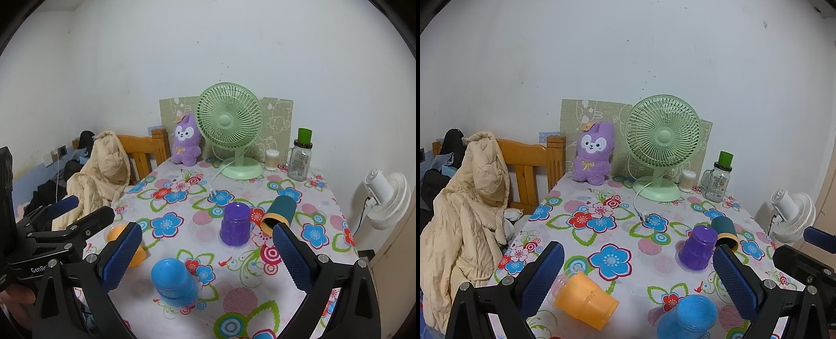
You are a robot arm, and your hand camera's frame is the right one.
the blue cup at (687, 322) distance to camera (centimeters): 14
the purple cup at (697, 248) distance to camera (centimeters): 29
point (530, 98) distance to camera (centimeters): 62
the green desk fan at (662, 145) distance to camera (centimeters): 47
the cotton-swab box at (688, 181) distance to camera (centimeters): 66
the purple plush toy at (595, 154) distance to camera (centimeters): 60
